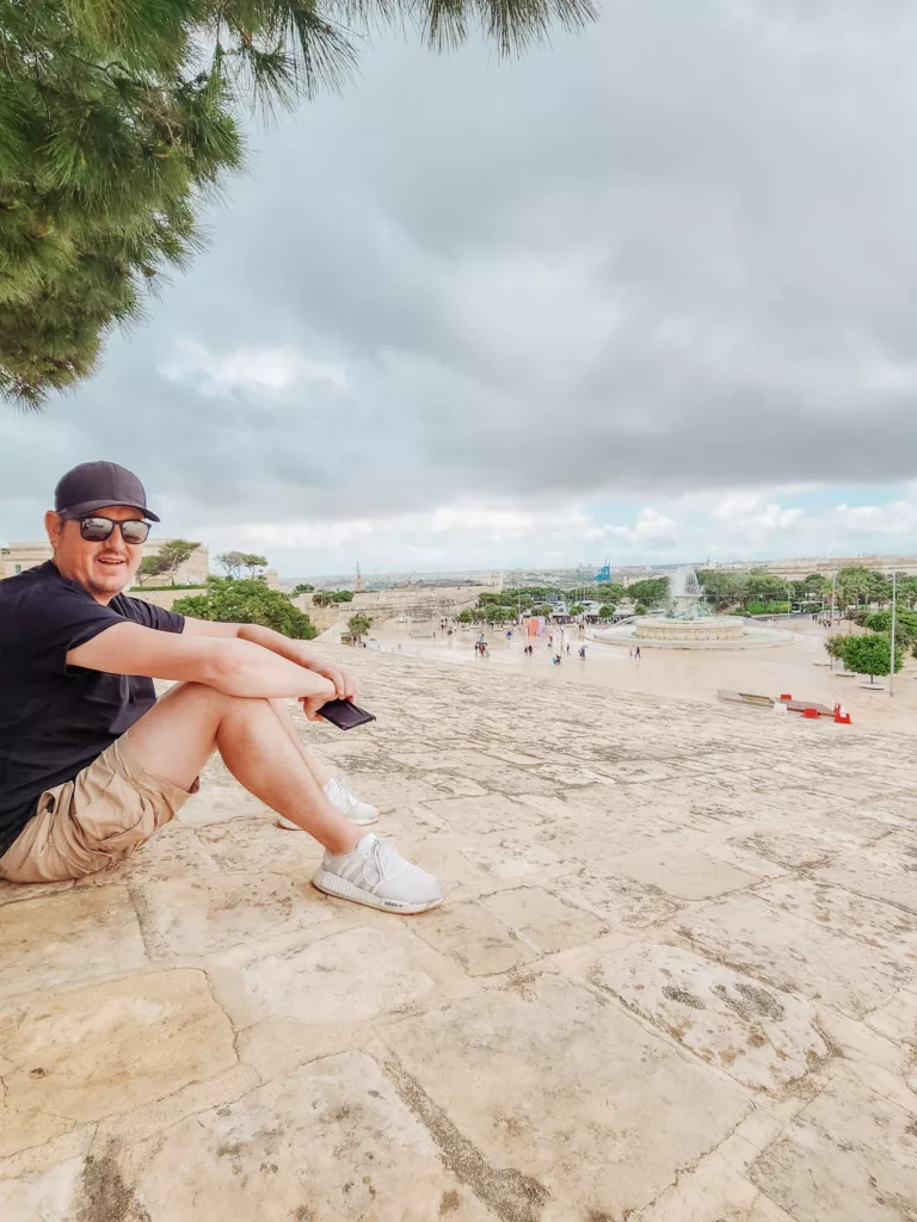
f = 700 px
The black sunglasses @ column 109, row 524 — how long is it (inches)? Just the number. 5.8
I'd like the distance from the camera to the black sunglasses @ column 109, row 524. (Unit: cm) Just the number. 149.8
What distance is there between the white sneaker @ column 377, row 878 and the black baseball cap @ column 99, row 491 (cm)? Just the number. 101.5
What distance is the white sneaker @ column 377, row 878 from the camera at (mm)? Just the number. 1460
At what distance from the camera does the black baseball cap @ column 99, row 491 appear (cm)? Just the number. 149.4
